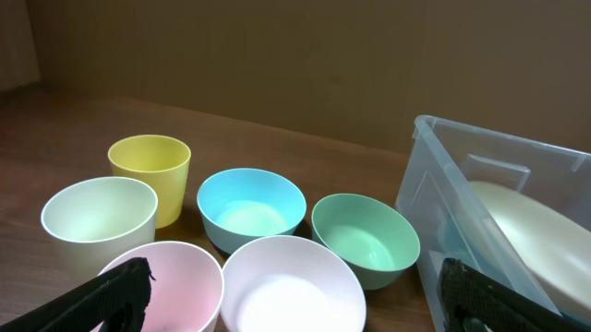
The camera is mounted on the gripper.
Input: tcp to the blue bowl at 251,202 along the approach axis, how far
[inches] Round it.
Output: 10
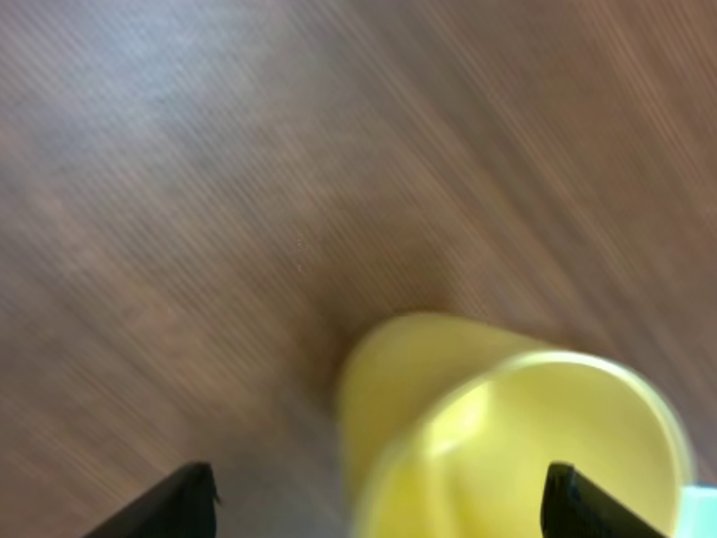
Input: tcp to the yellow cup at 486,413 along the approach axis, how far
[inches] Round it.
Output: 3
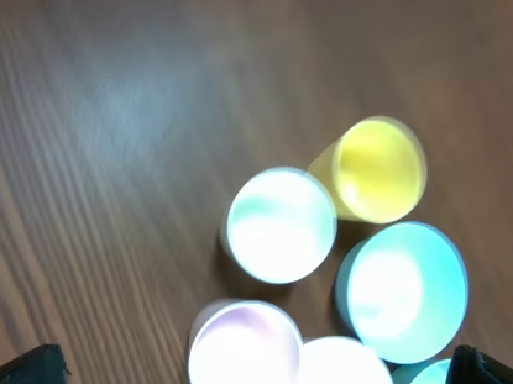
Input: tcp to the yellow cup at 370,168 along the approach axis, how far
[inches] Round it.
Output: 10
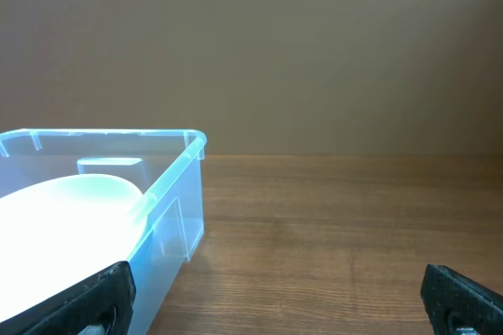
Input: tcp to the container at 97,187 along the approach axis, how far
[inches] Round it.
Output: 9
